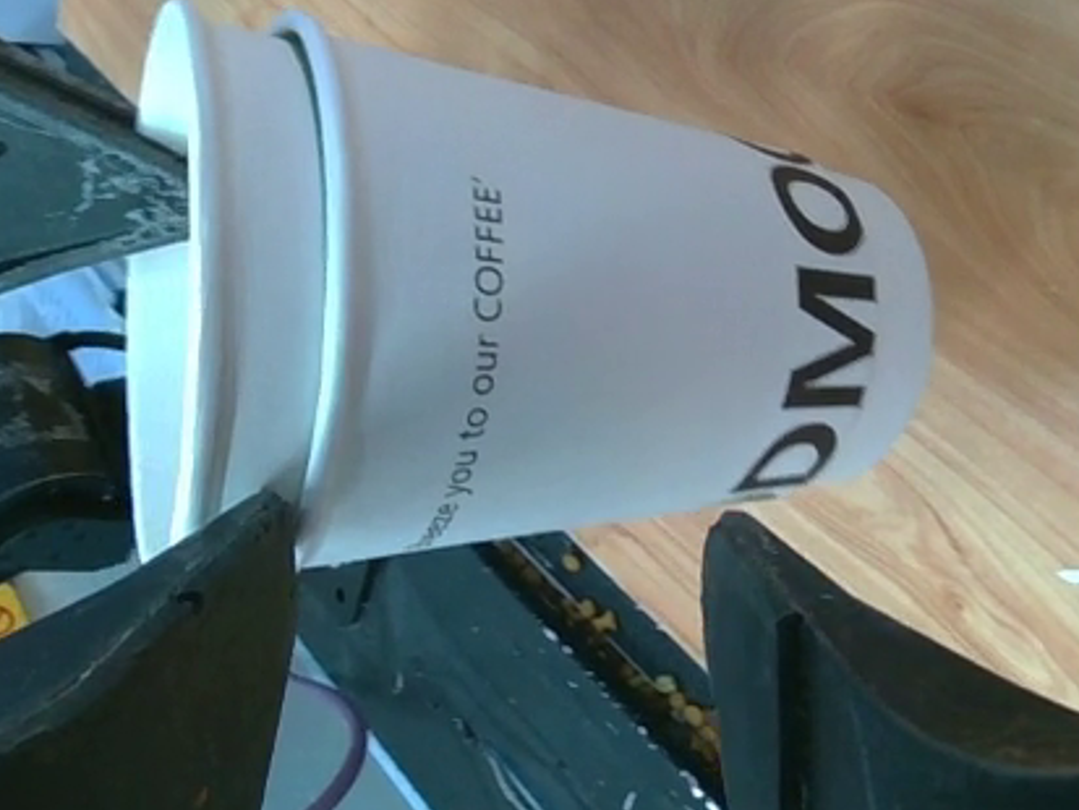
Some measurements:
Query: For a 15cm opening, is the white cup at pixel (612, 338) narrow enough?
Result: Yep.
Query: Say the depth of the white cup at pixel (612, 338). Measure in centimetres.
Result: Approximately 16.2cm.
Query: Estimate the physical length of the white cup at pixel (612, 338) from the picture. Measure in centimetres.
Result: Around 14.7cm, longest side.
